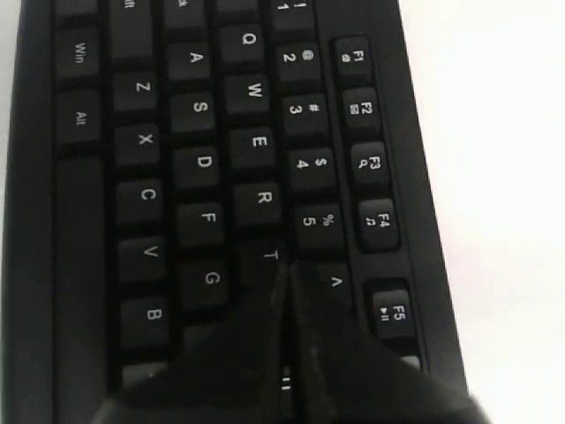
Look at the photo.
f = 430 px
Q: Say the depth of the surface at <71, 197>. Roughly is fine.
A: approximately 6 in
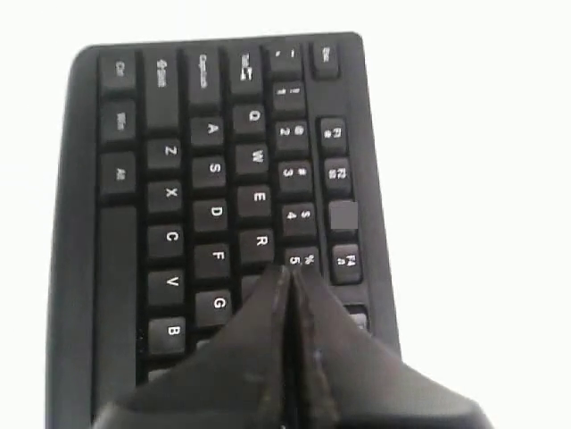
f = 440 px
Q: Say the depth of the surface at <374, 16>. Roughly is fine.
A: approximately 9 in
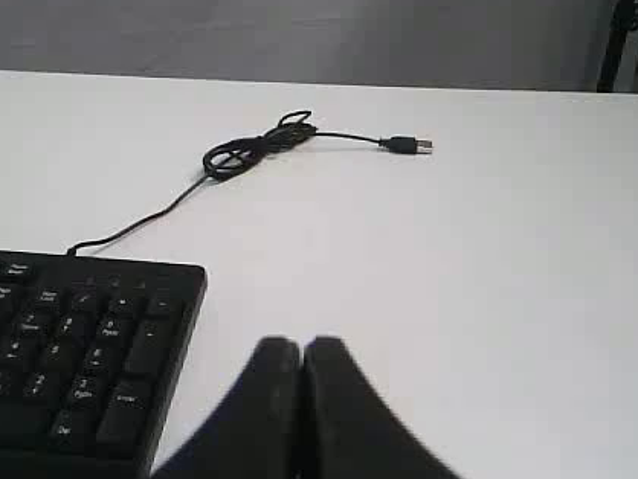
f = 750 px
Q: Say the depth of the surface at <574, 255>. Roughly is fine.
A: approximately 19 in
